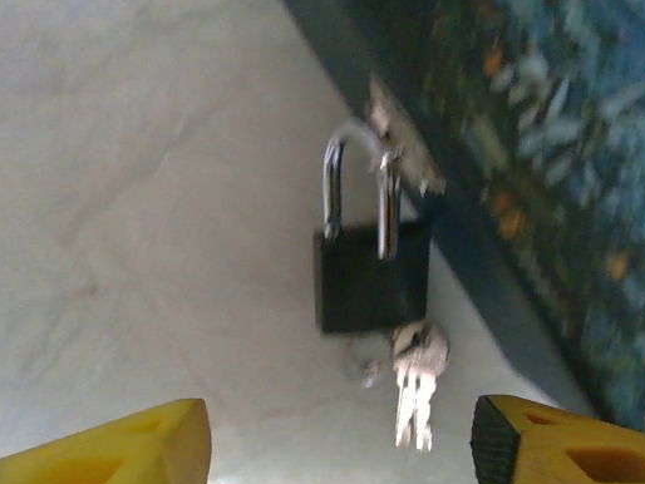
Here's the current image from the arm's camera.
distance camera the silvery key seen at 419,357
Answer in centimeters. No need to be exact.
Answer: 15
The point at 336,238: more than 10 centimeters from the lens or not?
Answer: Yes
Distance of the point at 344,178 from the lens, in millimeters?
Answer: 148
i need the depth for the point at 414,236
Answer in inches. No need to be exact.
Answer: 5
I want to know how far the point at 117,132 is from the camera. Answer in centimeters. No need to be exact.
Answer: 15
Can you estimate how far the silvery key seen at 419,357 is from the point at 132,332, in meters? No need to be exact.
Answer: 0.09
